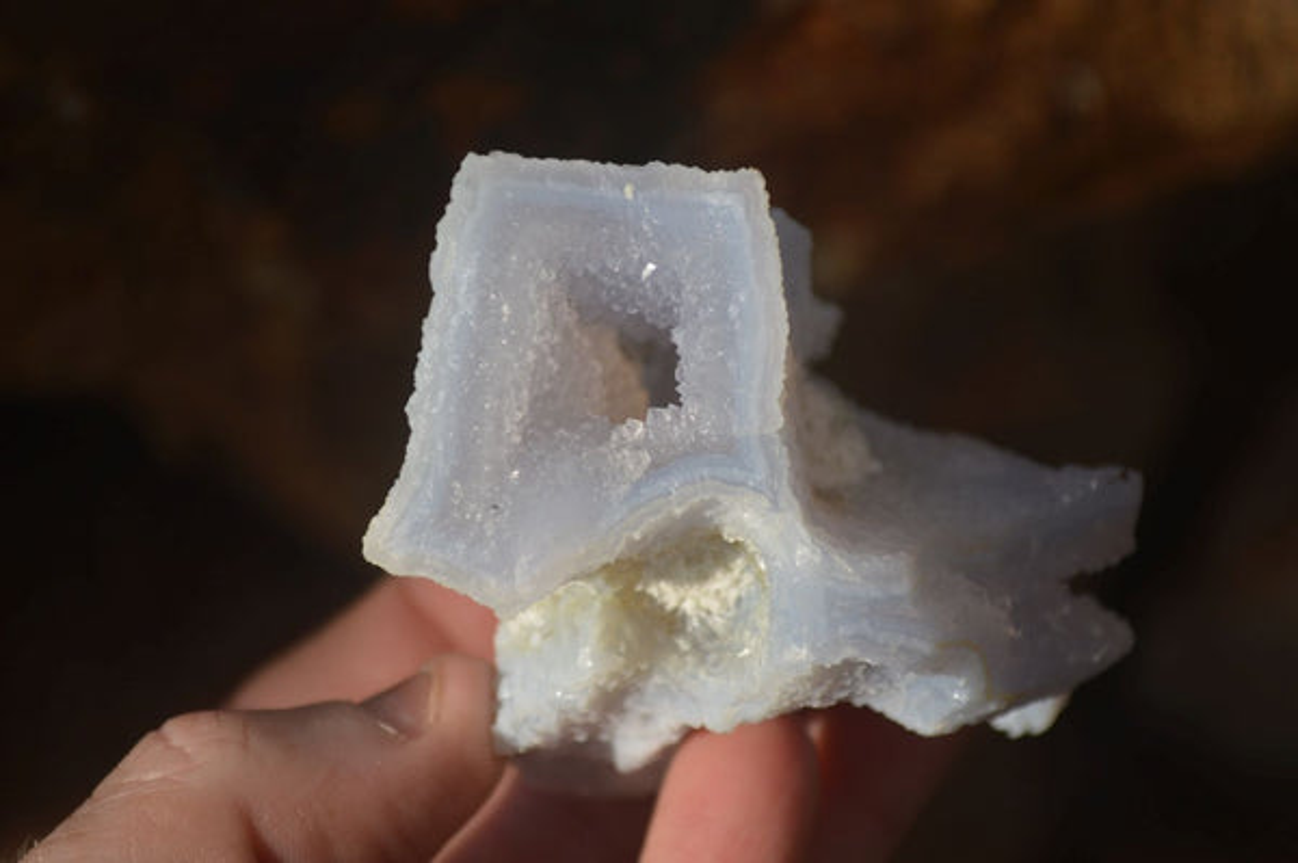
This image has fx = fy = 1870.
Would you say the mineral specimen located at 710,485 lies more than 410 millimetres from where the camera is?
no
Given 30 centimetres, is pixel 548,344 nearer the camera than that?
yes
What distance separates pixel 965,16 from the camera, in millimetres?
The depth is 262 millimetres.
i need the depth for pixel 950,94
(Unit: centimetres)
Roughly 27.2 centimetres.
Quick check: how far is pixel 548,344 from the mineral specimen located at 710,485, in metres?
Close to 0.022 metres.
